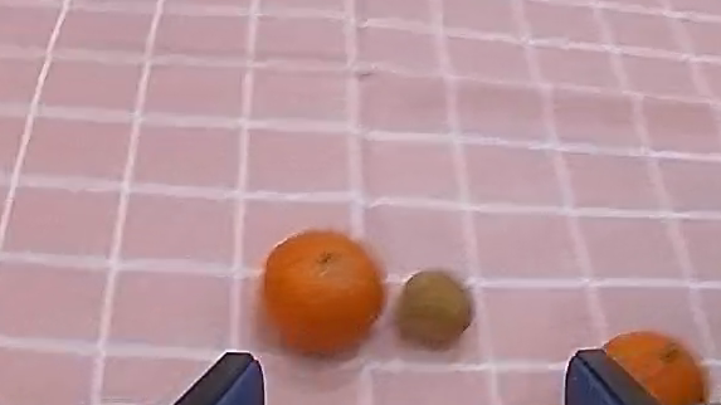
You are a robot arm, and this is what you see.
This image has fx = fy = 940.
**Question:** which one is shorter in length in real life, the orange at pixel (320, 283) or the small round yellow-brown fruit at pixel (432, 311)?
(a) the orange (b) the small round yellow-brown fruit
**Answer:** b

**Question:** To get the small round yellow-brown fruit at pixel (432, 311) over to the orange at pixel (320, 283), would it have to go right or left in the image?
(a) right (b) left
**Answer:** b

